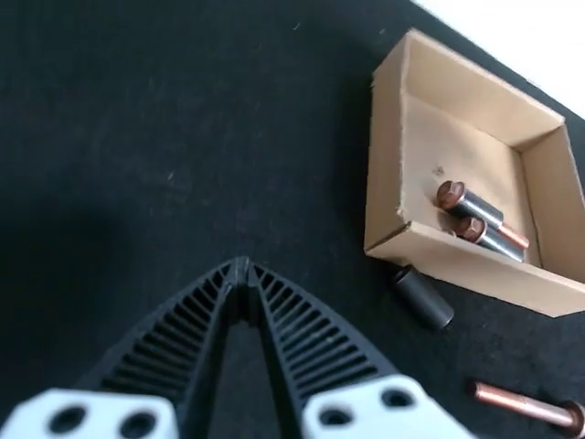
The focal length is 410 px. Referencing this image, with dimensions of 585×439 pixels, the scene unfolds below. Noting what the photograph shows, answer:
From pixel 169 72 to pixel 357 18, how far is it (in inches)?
7.48

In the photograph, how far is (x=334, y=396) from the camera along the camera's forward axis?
76 mm

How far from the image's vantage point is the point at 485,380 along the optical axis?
0.737 feet

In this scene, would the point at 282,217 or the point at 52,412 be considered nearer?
the point at 52,412

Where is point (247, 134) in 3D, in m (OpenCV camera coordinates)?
(-0.021, -0.045, 0.240)

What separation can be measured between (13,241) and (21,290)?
2.1 cm

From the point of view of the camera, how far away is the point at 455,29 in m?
0.412

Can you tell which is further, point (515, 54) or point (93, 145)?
point (515, 54)

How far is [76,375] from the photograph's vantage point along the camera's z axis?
15.5 cm

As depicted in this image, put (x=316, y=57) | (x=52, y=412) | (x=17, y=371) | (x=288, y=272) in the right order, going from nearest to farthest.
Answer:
1. (x=52, y=412)
2. (x=17, y=371)
3. (x=288, y=272)
4. (x=316, y=57)

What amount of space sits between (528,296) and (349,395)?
22.3 cm

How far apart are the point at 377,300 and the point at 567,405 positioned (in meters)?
0.126

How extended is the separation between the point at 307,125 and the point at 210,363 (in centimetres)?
19.5

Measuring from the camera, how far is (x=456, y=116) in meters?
0.336

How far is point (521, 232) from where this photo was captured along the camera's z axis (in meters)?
0.302

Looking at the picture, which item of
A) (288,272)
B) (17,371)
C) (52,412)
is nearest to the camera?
(52,412)

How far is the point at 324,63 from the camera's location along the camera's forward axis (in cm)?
30.6

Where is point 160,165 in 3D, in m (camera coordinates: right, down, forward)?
(-0.062, -0.023, 0.210)

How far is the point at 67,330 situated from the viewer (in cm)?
16.1

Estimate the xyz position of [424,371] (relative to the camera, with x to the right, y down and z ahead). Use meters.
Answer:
(0.072, 0.082, 0.214)

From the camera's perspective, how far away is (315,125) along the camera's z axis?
0.269 m

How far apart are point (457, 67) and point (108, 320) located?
0.905 ft

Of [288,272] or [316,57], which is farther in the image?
[316,57]
